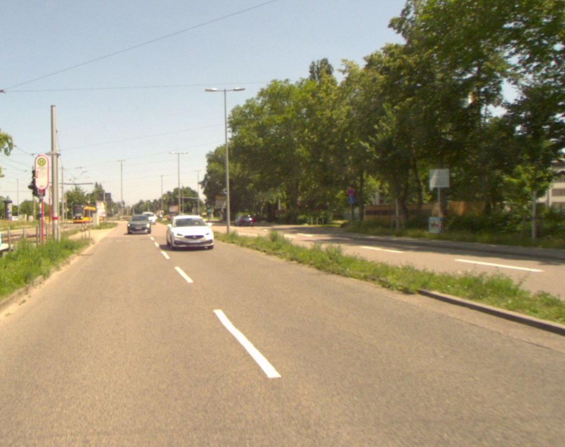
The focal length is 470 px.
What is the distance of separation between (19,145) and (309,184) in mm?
41451

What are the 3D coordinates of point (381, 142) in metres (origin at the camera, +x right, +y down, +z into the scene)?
(5.85, -5.31, 33.84)

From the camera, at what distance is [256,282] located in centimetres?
1069

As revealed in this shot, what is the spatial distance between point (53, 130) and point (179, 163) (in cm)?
3193

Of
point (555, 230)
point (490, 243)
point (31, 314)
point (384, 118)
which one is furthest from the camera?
point (384, 118)

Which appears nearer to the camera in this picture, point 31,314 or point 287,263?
point 31,314

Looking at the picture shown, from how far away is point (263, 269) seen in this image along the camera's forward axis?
13134mm

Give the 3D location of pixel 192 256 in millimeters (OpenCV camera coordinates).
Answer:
(-3225, 1193, 16298)

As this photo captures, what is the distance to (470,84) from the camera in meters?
31.4

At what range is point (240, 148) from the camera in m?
62.5

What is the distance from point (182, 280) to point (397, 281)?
447cm

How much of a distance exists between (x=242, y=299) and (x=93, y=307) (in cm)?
273

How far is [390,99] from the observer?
36.5 meters

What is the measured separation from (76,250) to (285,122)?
1775 inches

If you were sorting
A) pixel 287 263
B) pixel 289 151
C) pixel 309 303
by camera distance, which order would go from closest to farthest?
pixel 309 303, pixel 287 263, pixel 289 151

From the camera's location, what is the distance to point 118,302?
849 centimetres

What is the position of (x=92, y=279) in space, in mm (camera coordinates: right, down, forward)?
(-4878, 1478, 11219)

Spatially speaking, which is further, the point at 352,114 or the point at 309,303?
the point at 352,114

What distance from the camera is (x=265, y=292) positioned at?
9.54 metres

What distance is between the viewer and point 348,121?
141 feet

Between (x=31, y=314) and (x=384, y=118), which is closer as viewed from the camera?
(x=31, y=314)

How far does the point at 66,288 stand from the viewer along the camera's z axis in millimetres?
9797

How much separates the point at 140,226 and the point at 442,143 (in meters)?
21.9
